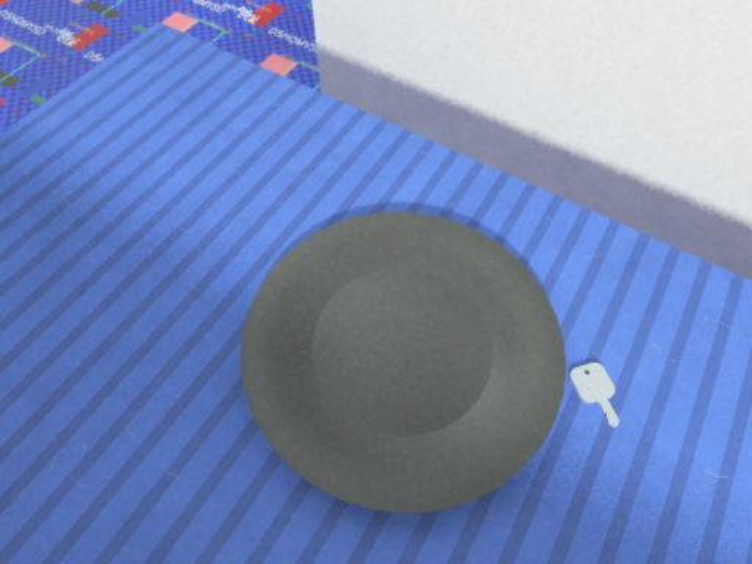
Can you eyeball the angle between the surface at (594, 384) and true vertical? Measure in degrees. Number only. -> 90
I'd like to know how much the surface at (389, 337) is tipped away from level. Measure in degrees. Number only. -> 0
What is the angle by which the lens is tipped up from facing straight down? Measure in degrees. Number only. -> 31
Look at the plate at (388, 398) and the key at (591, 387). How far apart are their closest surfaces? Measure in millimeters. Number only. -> 13
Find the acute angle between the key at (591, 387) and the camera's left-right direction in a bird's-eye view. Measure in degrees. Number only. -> 73
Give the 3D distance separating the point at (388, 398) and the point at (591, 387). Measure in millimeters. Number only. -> 148
